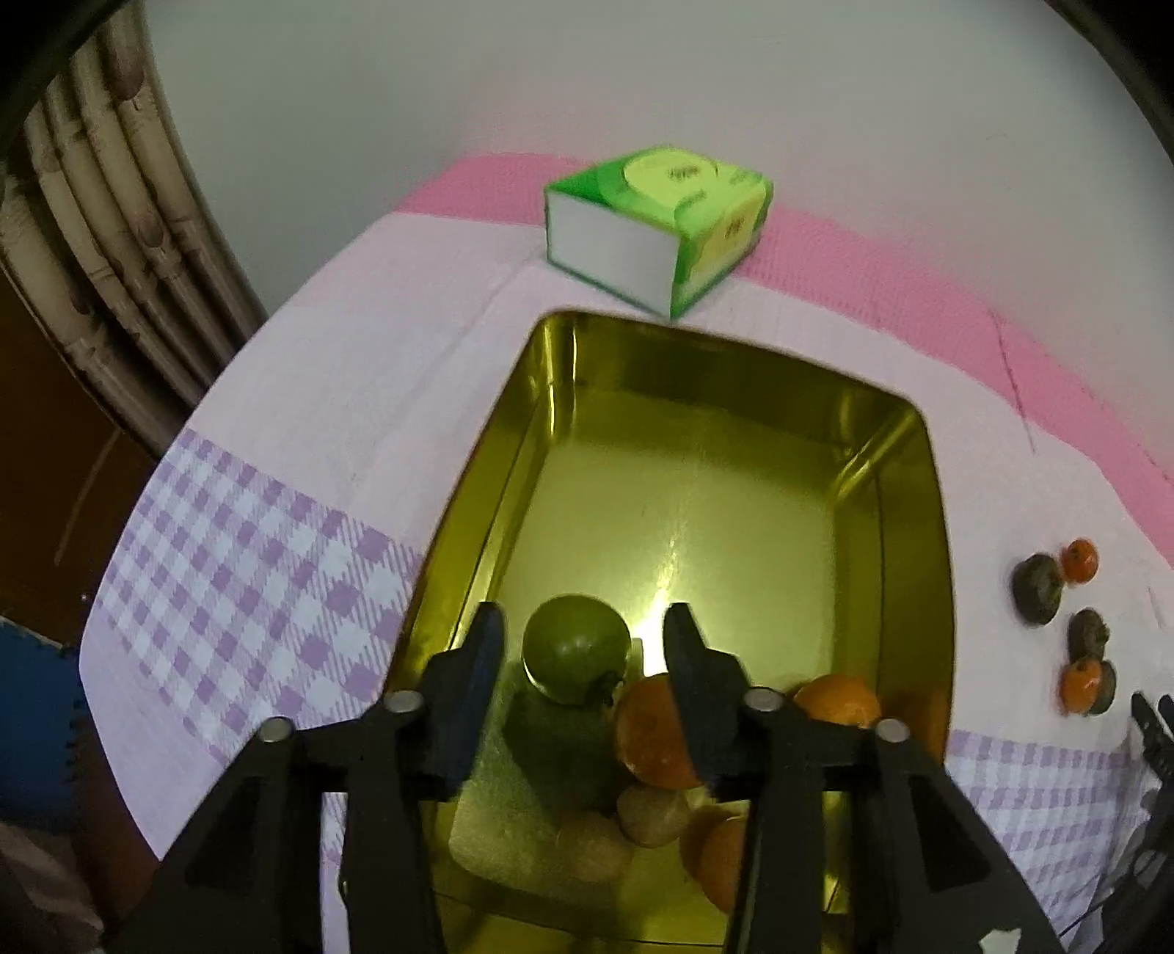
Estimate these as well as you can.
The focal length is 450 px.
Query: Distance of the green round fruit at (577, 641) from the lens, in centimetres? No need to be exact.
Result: 13
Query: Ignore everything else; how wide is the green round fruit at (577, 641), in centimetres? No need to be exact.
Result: 3
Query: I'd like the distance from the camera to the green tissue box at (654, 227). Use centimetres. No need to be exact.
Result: 20
